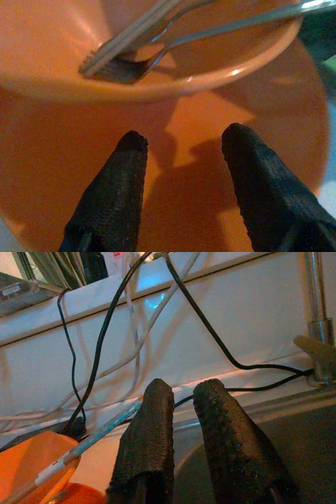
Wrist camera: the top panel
Operator: The spot at pixel 29,216 closer than the spot at pixel 183,176? Reply YES or NO.
Robot: YES.
Operator: between the spot at pixel 129,181 and the spot at pixel 269,107 which is further from camera
Robot: spot at pixel 269,107
Operator: How much is the distance from the spot at pixel 183,176 to the spot at pixel 198,118, in m?
Robot: 0.039
Operator: how far away is the spot at pixel 198,118 from the camera in this shot
Answer in m.
Robot: 0.130
Operator: Report the depth value at the spot at pixel 293,151. Answer in m.
Robot: 0.114
